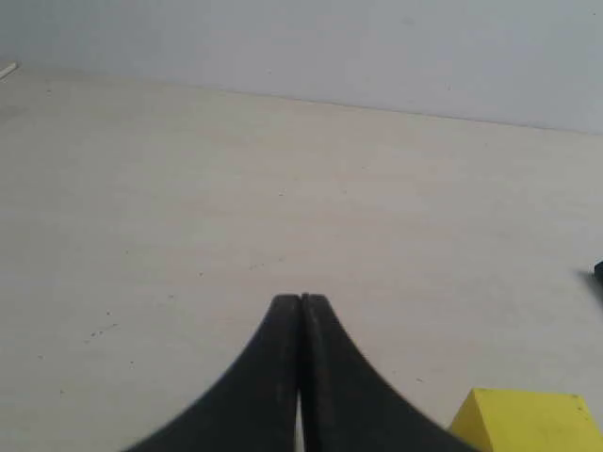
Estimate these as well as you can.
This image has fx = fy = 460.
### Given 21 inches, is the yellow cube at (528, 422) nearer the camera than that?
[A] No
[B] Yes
[B]

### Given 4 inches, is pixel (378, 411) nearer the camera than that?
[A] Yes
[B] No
[A]

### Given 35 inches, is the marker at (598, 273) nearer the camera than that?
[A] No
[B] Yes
[B]

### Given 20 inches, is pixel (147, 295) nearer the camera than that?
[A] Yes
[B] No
[A]

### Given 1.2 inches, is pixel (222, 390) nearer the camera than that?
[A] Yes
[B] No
[B]

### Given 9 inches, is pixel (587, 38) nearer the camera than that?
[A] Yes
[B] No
[B]

